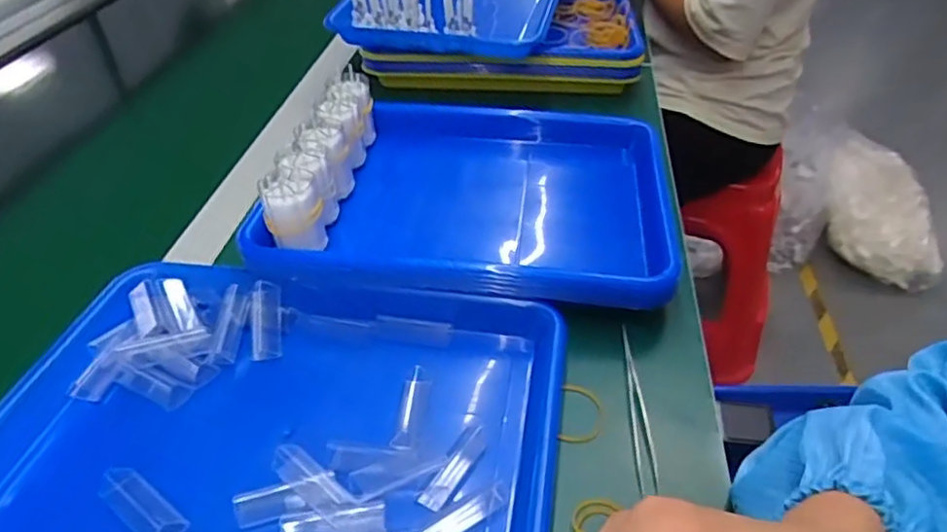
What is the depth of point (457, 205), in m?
0.516
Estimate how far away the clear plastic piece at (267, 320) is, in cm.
45.8
